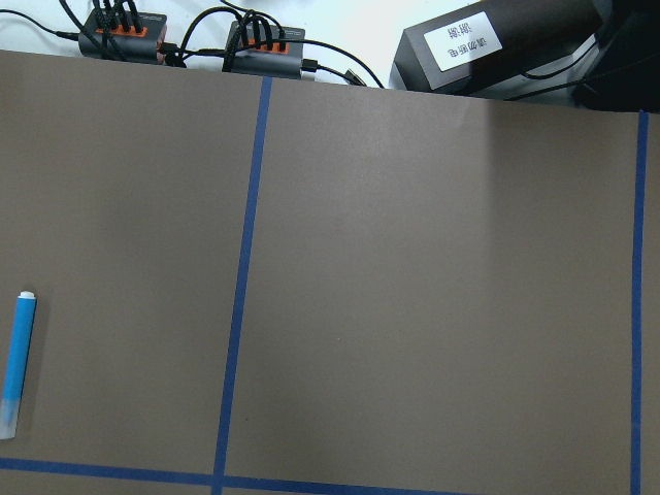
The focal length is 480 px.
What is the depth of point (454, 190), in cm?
49.0
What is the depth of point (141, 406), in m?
0.448
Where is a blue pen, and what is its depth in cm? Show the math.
Pixel: (19, 345)
Edge pixels: (4, 438), (28, 292)
Span in pixels = √((28 − 4)² + (438 − 292)²) = 148 px
Actual span ≈ 13.4 cm
Depth = focal length × actual span ÷ span in pixels = 480 × 13.4 ÷ 148 = 43.5 cm
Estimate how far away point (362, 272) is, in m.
0.474
